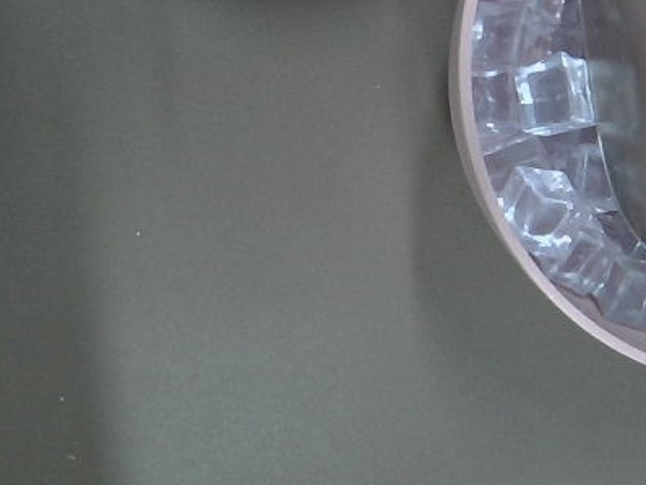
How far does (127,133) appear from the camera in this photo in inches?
11.80

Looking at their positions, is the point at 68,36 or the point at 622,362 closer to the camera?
the point at 68,36

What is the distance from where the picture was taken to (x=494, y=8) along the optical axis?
0.25 m

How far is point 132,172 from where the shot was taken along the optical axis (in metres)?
0.30

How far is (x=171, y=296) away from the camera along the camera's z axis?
310 mm

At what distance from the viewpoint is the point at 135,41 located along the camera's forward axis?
0.30m

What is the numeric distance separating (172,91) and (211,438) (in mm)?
146

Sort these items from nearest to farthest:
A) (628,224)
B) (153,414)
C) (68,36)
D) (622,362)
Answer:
(628,224) → (68,36) → (153,414) → (622,362)

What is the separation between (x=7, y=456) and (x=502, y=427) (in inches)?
8.26

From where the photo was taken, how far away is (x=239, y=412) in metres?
0.32

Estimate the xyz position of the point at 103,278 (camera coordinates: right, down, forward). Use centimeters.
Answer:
(-9.0, 1.5, 30.6)

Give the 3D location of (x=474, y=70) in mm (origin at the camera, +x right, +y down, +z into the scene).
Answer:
(52, -59, 256)

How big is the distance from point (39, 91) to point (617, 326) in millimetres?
233

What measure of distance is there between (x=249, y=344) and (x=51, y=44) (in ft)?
0.48

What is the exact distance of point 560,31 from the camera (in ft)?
0.87

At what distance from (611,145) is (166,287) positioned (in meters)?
0.18

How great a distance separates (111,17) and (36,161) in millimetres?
65

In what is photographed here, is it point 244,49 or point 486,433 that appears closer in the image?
point 244,49

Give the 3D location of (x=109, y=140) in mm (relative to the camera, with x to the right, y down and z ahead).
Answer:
(-86, -41, 299)

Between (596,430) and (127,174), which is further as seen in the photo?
(596,430)

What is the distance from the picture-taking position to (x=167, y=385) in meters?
0.31

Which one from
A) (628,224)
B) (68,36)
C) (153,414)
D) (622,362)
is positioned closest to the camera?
(628,224)

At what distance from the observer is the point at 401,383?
32.6 centimetres
